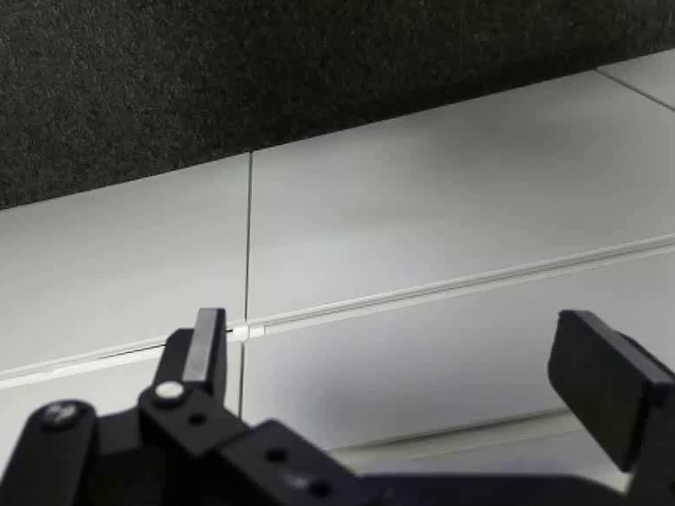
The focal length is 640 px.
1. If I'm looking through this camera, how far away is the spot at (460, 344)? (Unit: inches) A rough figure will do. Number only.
22
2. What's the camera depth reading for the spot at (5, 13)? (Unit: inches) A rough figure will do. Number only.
38
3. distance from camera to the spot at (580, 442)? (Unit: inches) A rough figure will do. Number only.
18
